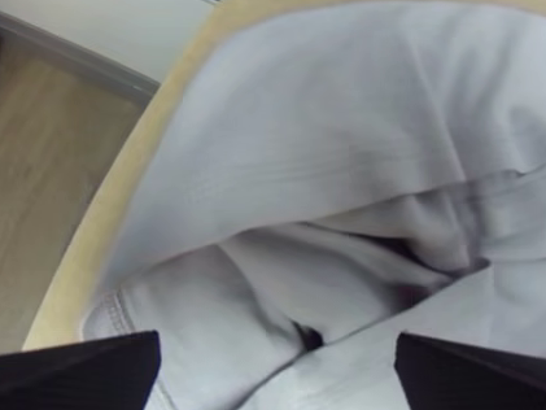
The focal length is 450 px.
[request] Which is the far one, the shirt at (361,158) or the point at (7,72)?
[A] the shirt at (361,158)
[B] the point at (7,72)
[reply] B
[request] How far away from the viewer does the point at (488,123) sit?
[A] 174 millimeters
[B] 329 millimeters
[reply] A
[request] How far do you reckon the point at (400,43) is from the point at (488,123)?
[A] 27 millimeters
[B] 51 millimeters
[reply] B
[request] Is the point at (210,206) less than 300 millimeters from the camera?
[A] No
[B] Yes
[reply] B
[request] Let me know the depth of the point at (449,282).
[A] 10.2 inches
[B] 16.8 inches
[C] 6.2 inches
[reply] C
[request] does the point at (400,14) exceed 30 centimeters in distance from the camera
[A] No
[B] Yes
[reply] A
